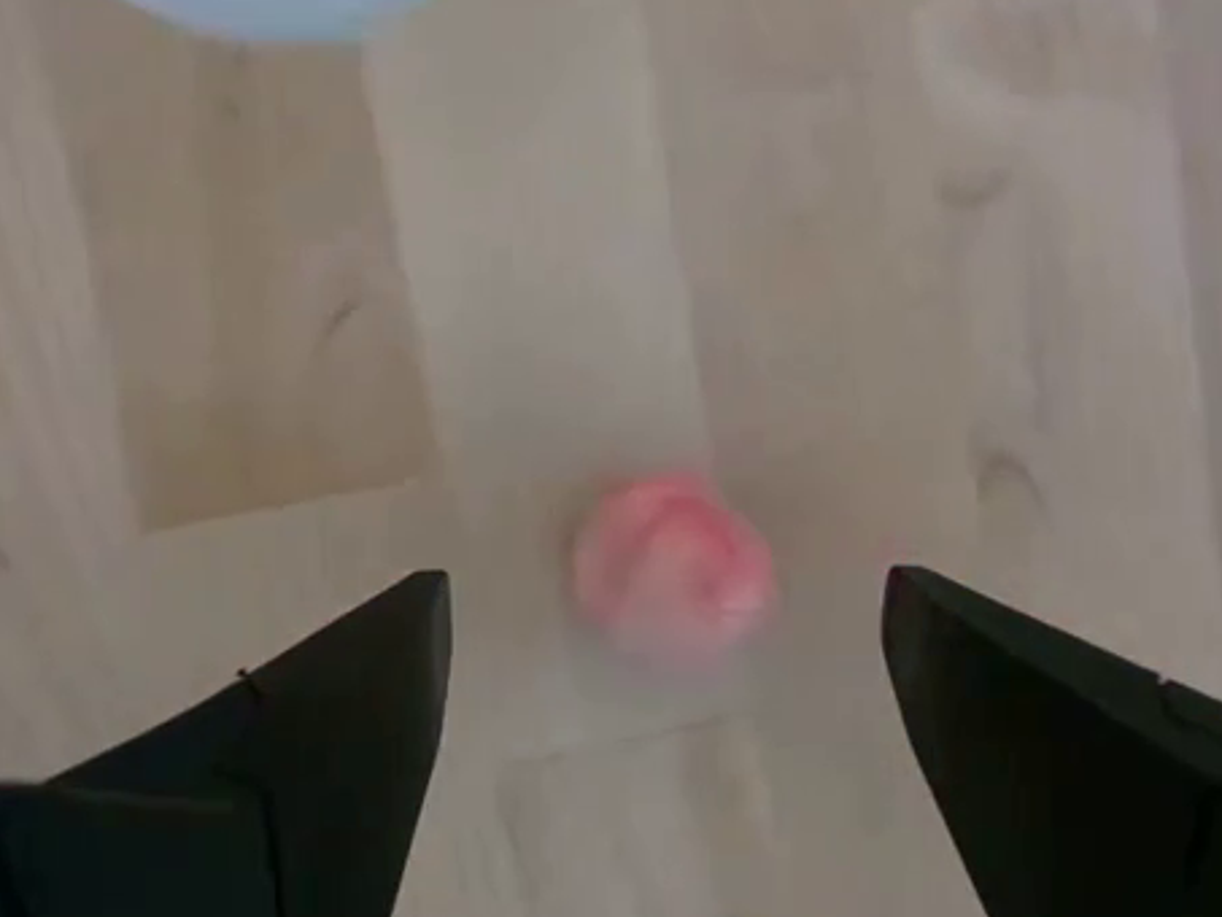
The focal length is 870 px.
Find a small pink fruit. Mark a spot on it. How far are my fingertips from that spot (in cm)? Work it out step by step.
Where the fingertips would meet: at (665, 603), depth ≈ 10.9 cm
Small pink fruit: at (670, 562), depth ≈ 13.4 cm
Ahead = object depth - fingertip depth = 13.4 - 10.9 = 2.5 cm
Right of the fingertips ≈ 0.3 cm
Down from the fingertips ≈ -0.2 cm
Distance = √(ahead² + right² + down²) = √(2.5² + 0.3² + (-0.2)²) = 2.5 cm
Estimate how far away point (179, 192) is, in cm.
13.7
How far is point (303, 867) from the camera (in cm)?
6.4
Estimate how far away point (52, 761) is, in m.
0.139
